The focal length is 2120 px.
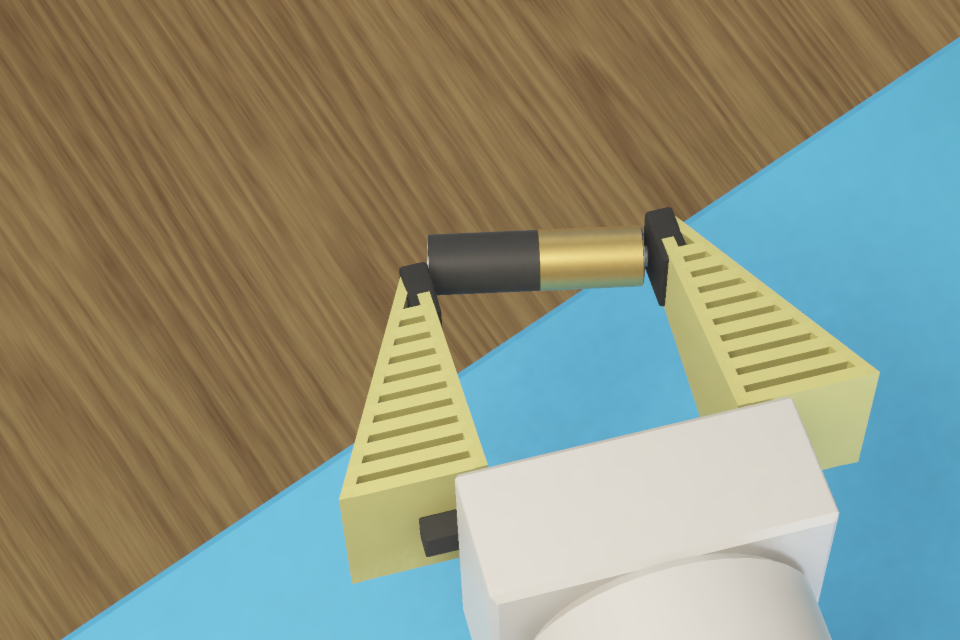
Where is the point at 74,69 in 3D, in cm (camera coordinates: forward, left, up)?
(152.9, 29.2, 18.0)

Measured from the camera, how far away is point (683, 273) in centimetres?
47.8

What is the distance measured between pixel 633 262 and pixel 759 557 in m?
0.091

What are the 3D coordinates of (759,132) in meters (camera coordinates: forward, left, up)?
(1.505, -0.198, 0.133)

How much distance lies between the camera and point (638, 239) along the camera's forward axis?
489 mm

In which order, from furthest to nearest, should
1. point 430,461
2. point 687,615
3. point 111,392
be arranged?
point 111,392 → point 430,461 → point 687,615

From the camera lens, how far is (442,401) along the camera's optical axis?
45.7 centimetres

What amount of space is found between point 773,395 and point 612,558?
0.191 feet

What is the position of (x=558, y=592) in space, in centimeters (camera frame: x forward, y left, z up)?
(41.6, -1.5, -5.3)

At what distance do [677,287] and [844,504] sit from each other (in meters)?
0.147

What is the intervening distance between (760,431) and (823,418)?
3.5 centimetres

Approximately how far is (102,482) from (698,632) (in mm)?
1097

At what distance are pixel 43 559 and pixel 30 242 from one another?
225 millimetres

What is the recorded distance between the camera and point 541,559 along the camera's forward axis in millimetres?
418

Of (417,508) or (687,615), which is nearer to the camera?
(687,615)

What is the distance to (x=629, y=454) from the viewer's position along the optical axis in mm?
431

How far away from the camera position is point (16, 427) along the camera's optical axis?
1469 mm

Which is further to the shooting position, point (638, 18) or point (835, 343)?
point (638, 18)

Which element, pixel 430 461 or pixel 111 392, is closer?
pixel 430 461

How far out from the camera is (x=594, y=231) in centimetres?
49.1

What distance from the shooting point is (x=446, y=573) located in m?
0.600

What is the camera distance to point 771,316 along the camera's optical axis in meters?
0.467

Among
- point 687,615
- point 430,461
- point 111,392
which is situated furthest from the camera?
point 111,392
